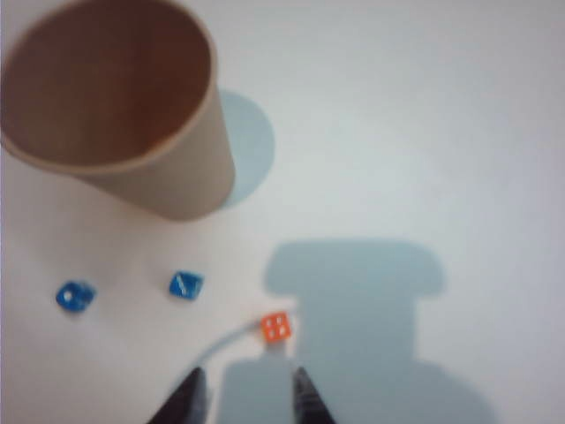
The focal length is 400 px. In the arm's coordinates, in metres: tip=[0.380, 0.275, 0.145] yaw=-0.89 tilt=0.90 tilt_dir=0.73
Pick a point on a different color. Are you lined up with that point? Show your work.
Different color: at (276, 329)
Spot straight below the gripper: (282, 363)
Error right in the picture ≈ -0.002 m
Error up in the picture ≈ 0.015 m
Picture right, in the arm's axes = (cos(yaw), sin(yaw)) = (cos(-0.89), sin(-0.89)) = (0.629, -0.777)
Picture up, in the arm's axes = (-sin(yaw), cos(yaw)) = (0.777, 0.629)
Move = error right * picture right + error up * picture up = -0.002 * (0.629, -0.777) + 0.015 * (0.777, 0.629) = (0.010, 0.011) m
Goal = tip + move = (0.380, 0.275) + (0.010, 0.011) = (0.390, 0.286) m
Distance to move = sqrt(0.010^2 + 0.011^2) = 0.015 m
Lined up (within 0.02 m)? 0.015 < 0.02, so yes
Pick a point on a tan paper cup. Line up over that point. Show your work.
Tan paper cup: at (124, 115)
Spot straight below the gripper: (282, 363)
Error right in the picture ≈ -0.077 m
Error up in the picture ≈ 0.111 m
Picture right, in the arm's axes = (cos(yaw), sin(yaw)) = (cos(-0.89), sin(-0.89)) = (0.629, -0.777)
Picture up, in the arm's axes = (-sin(yaw), cos(yaw)) = (0.777, 0.629)
Move = error right * picture right + error up * picture up = -0.077 * (0.629, -0.777) + 0.111 * (0.777, 0.629) = (0.038, 0.130) m
Goal = tip + move = (0.380, 0.275) + (0.038, 0.130) = (0.418, 0.405) m
Distance to move = sqrt(0.038^2 + 0.130^2) = 0.135 m
Lined up before the move (within 0.02 m)? 0.135 >= 0.02, so no
